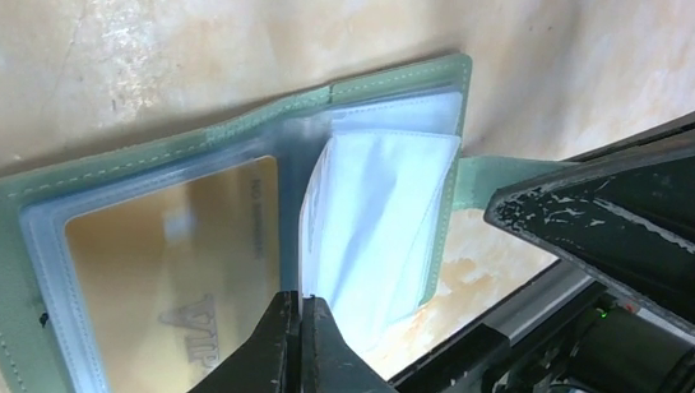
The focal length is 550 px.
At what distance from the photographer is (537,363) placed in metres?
0.348

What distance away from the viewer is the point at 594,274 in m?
0.193

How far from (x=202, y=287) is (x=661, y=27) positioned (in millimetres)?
259

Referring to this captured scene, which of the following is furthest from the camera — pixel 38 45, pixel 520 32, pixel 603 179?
pixel 520 32

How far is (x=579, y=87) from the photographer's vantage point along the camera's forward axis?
25.8cm

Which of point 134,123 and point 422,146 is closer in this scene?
point 134,123

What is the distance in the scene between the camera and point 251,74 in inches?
5.54

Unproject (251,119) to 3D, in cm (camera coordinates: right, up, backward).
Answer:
(-2.5, 2.0, -14.5)

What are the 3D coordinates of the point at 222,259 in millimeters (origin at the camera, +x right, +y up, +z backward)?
(-36, -18, -155)

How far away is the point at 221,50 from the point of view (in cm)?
13.2

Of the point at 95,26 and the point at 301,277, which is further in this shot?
the point at 301,277

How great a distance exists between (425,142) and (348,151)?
0.032m

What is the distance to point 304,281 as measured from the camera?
0.591ft

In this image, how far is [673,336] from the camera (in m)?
0.342

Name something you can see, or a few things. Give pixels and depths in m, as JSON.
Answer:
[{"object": "yellow credit card", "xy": [170, 268], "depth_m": 0.143}]

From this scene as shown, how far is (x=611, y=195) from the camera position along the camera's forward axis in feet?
0.616

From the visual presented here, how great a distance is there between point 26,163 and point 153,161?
0.093 feet

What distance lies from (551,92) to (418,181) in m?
0.086
